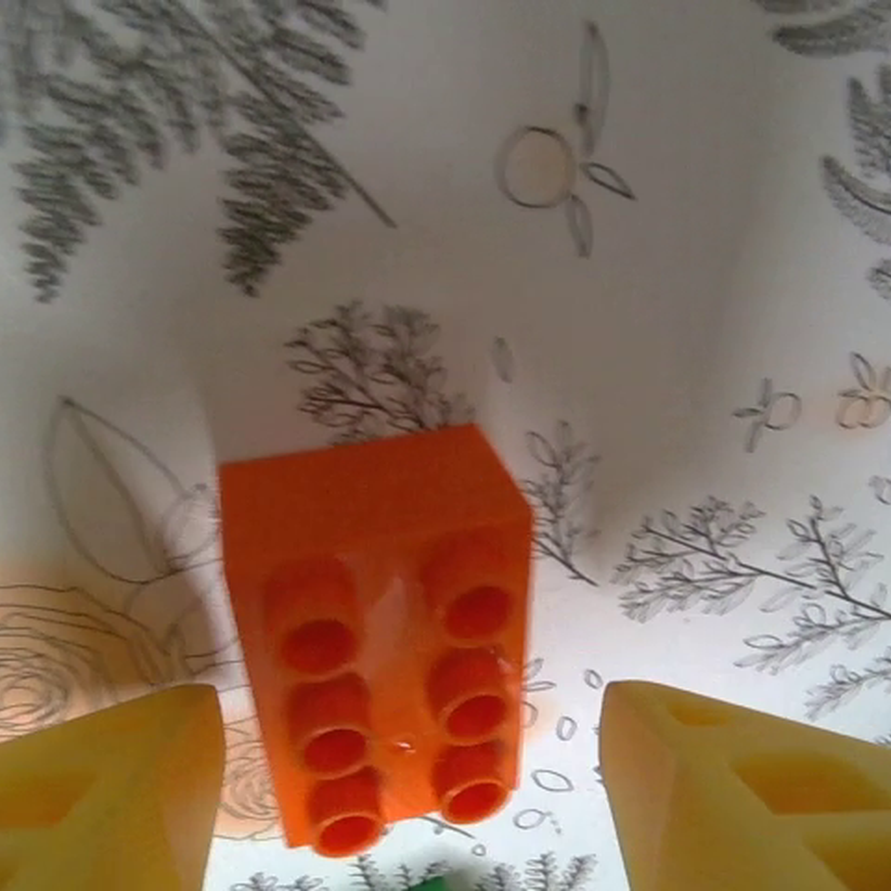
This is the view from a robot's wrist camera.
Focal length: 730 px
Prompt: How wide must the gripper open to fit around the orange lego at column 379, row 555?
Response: The orange lego at column 379, row 555 measures 3.0 cm across.

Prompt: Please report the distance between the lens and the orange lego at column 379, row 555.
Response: The orange lego at column 379, row 555 lies at roughly 7.2 cm from the camera.

